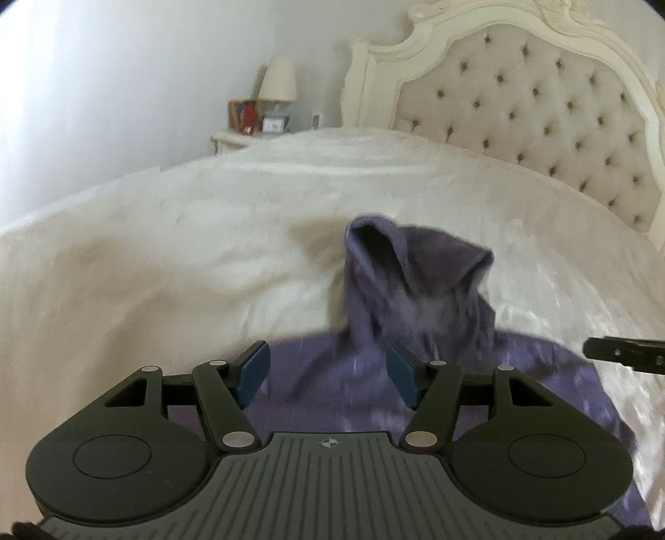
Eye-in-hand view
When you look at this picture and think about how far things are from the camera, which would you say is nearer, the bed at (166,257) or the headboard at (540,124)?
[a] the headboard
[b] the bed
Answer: b
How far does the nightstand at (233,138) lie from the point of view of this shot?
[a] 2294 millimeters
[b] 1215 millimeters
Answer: b
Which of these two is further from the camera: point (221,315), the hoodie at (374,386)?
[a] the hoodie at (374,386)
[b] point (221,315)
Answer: b
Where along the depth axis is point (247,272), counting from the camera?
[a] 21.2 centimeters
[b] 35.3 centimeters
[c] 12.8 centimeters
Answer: b
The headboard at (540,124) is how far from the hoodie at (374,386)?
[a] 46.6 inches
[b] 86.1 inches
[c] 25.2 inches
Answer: a
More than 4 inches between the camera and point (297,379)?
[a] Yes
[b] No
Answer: a
